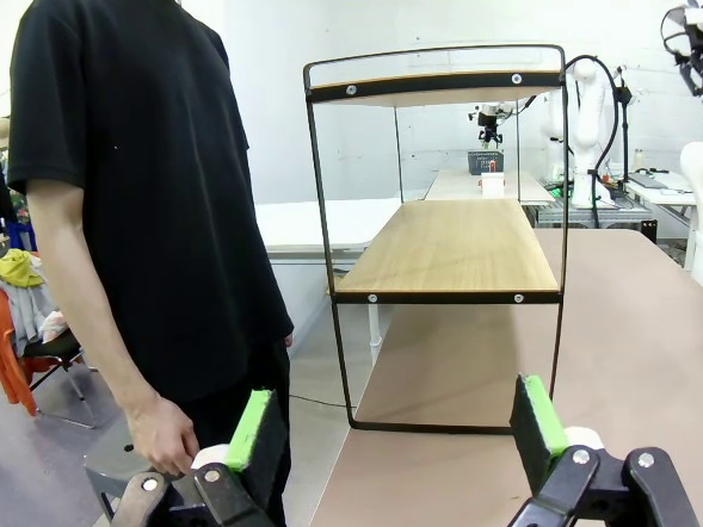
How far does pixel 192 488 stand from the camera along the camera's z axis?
94mm

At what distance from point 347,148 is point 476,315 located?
121.20 inches

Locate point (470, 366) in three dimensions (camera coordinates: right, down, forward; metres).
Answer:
(0.151, 0.131, 0.524)

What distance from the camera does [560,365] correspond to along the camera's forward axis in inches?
19.48

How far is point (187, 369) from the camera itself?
0.510 m

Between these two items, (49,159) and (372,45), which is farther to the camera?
(372,45)

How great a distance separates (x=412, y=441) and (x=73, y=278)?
40.0 centimetres

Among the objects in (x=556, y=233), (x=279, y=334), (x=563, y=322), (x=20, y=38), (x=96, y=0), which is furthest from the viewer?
(x=556, y=233)

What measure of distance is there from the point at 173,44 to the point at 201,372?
0.439m

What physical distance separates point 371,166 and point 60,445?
300.7cm

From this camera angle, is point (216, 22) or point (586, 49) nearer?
point (216, 22)

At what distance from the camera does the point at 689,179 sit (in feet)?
2.691

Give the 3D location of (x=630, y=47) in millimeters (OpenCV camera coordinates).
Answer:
(2256, -1769, 2674)

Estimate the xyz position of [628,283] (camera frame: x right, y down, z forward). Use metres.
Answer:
(0.514, 0.037, 0.689)

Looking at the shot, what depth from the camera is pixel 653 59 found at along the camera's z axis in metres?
2.648

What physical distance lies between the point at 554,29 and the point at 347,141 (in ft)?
6.459

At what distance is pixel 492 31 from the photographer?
2953mm

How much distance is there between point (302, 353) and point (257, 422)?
226.6 centimetres

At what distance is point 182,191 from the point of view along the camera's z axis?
490 mm

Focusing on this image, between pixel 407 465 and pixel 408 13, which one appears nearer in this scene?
pixel 407 465

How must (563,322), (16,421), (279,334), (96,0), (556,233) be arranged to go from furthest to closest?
(16,421), (556,233), (279,334), (563,322), (96,0)

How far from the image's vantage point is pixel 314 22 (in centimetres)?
288.9

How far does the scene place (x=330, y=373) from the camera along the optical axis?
211.2 centimetres
